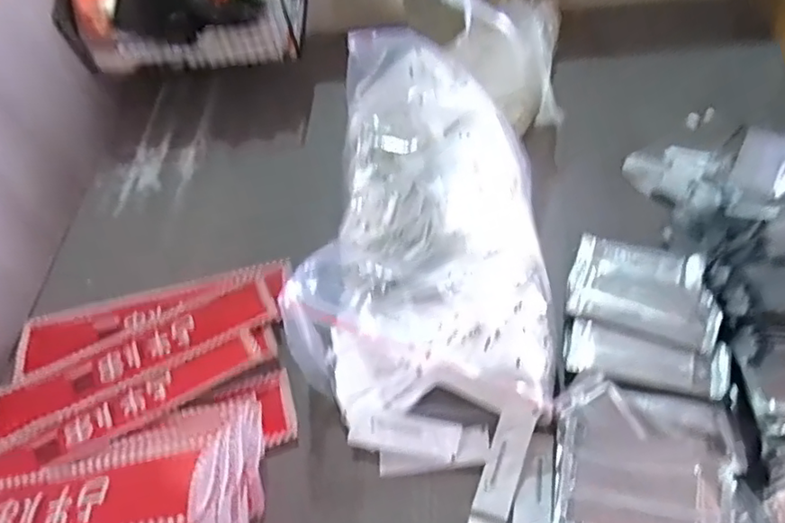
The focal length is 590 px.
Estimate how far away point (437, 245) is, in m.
0.466
